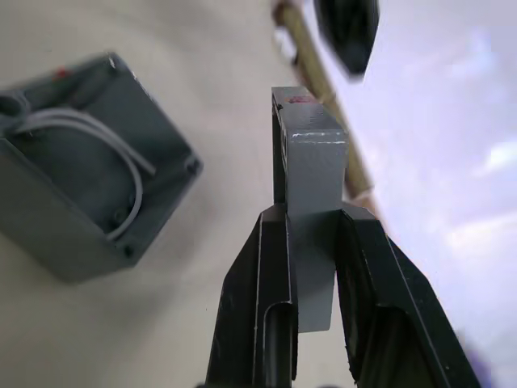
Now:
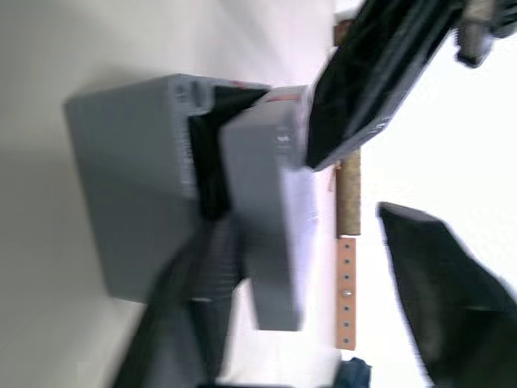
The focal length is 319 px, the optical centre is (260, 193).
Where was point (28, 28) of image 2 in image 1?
out of view
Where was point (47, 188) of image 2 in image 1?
out of view
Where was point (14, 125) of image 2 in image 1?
out of view
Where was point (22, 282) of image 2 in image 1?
out of view
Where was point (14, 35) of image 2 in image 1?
out of view
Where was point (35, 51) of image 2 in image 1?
out of view
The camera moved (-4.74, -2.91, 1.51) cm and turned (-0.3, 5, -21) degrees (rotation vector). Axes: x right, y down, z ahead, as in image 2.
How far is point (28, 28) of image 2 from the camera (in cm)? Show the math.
Same point in image 1: out of view, so can't triangulate
Estimated depth ≈ 8.7 cm
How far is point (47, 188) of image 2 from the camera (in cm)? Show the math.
Same point in image 1: out of view, so can't triangulate
Estimated depth ≈ 9.0 cm
